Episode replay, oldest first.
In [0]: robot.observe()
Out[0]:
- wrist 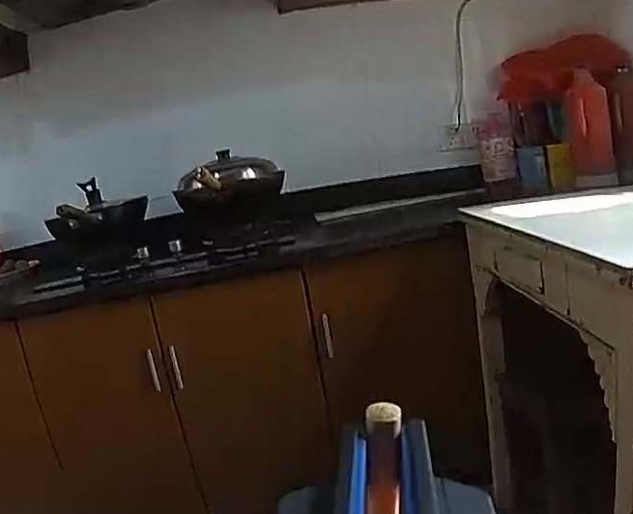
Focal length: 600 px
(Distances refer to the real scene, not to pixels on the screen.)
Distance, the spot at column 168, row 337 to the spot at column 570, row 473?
3.2 feet.
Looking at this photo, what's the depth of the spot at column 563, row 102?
5.5 feet.
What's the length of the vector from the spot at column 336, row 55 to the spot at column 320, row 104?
0.6 feet.
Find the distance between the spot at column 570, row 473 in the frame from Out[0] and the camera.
3.4 feet.
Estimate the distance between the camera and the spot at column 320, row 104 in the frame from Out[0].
6.3 feet.
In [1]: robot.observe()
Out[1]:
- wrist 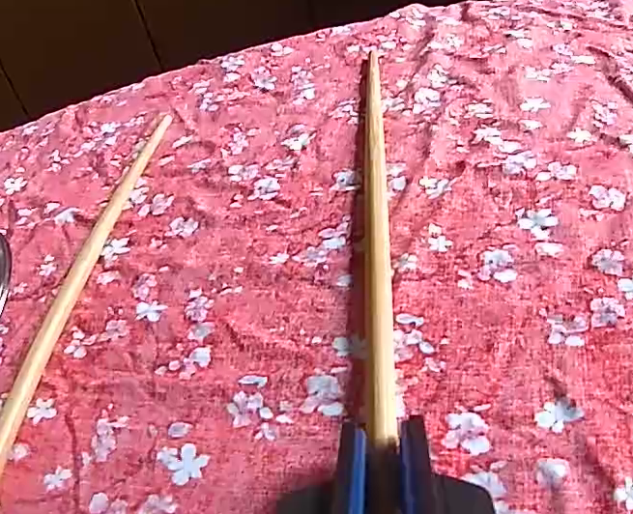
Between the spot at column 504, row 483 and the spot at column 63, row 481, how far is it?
0.4 feet.
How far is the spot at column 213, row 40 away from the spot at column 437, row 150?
4.1 feet.
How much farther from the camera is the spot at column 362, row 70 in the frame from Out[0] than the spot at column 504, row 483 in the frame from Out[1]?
5.9 feet.
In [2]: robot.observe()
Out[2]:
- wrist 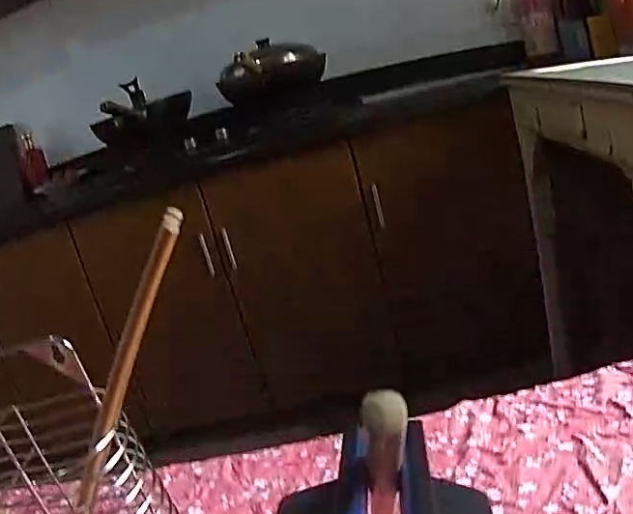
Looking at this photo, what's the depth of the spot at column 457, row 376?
5.2 feet.
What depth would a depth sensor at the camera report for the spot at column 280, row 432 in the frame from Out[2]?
5.2 feet.
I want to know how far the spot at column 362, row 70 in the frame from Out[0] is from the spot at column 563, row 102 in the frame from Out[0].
2.2 feet.
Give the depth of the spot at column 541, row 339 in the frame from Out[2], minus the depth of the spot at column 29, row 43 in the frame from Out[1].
1.0 feet.
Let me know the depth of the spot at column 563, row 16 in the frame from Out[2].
5.5 feet.
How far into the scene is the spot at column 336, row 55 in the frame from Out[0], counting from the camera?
6.2 feet.
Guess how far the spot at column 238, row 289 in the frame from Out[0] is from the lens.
4.6 feet.
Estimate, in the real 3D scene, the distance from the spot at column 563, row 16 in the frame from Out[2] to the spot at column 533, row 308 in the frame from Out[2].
3.2 feet.
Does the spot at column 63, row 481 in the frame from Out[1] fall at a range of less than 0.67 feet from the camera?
Yes.
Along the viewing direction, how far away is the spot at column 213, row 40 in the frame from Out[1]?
4.4 feet.
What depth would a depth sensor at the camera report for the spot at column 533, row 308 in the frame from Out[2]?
5.0 feet.
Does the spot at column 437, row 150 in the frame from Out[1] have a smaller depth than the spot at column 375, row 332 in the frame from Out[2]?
Yes.
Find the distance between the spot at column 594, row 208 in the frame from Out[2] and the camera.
3.9 feet.
